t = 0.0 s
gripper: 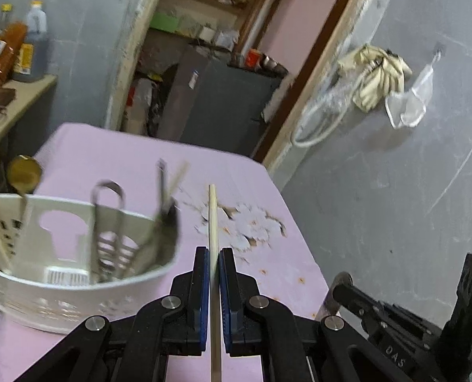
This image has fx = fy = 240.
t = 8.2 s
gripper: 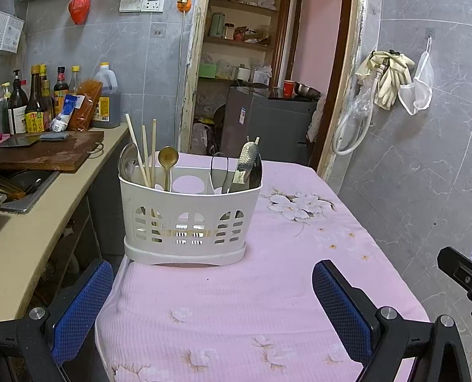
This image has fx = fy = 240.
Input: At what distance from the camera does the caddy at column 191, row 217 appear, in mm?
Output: ~296 millimetres
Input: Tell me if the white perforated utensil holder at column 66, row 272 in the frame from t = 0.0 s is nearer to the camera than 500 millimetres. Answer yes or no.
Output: yes
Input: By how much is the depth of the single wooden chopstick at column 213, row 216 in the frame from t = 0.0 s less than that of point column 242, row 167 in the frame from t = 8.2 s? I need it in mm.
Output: 181 millimetres
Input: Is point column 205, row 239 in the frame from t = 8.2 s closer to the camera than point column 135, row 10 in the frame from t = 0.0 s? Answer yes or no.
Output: yes
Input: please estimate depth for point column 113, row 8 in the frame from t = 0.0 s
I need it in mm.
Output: ~500 millimetres
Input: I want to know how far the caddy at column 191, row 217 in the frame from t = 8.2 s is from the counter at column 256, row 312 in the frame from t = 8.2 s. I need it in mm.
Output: ~147 millimetres
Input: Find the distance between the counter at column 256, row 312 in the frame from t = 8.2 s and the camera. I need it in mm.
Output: ~282 millimetres
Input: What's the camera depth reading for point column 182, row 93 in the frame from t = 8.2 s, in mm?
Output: ~893 millimetres
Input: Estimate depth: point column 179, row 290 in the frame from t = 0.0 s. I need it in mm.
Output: ~86 millimetres
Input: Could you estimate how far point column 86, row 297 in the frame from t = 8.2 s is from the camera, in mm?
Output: ~75 millimetres
